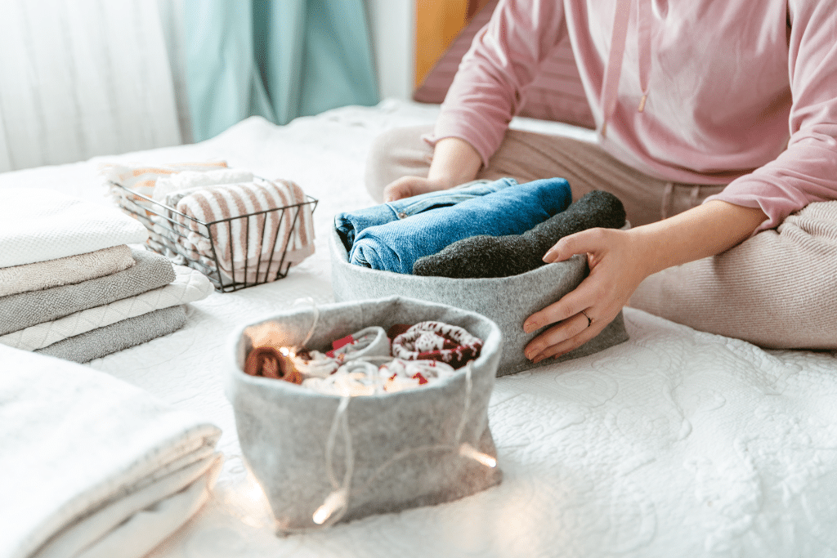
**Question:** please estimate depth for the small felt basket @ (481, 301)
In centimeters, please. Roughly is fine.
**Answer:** The small felt basket @ (481, 301) sits about 94 cm away.

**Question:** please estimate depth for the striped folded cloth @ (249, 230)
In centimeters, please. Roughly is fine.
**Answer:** The striped folded cloth @ (249, 230) sits about 117 cm away.

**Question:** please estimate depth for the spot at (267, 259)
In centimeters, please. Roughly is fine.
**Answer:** The spot at (267, 259) sits about 122 cm away.

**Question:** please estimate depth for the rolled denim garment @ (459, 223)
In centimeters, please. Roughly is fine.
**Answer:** The rolled denim garment @ (459, 223) sits about 102 cm away.

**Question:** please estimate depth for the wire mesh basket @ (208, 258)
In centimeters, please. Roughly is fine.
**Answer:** The wire mesh basket @ (208, 258) sits about 117 cm away.

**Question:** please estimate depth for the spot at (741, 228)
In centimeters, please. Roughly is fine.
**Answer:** The spot at (741, 228) sits about 113 cm away.

